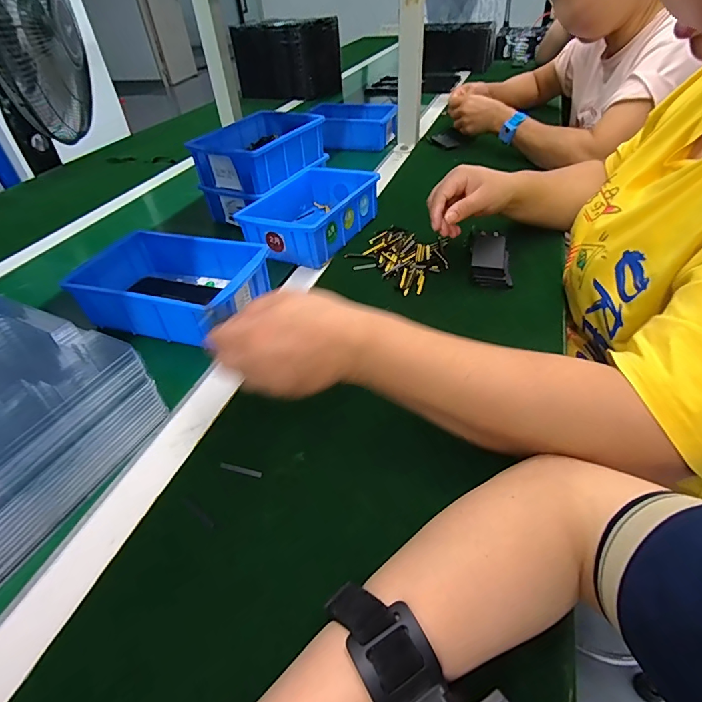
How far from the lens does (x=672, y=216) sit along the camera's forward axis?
35.8 cm

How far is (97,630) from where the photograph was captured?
0.857 ft

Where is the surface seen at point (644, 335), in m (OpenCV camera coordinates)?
(0.205, -0.011, 0.298)

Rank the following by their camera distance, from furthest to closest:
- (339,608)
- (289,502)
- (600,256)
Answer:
(600,256), (289,502), (339,608)

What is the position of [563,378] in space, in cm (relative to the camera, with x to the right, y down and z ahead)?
(13.6, 1.8, 27.3)

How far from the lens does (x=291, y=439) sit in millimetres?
360

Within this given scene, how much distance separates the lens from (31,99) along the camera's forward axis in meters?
0.938

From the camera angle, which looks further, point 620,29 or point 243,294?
point 620,29

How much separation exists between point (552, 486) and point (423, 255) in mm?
385

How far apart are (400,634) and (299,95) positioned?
151.9cm

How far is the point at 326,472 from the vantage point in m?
0.340

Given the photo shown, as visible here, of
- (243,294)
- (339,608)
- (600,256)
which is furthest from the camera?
(243,294)

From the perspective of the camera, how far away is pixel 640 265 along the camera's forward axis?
1.237ft

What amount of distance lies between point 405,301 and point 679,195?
26.7cm

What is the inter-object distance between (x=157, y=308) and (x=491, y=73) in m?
1.780

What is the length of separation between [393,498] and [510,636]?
0.391ft

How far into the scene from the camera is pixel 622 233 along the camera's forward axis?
0.400 m

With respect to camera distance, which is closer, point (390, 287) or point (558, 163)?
point (390, 287)

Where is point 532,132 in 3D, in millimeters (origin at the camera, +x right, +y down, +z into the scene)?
(340, -410, 802)

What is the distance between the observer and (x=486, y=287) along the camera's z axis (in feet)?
1.680

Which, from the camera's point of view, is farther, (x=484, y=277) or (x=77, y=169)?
(x=77, y=169)

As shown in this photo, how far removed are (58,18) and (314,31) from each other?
69.1 cm

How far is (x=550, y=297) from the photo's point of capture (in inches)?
19.54
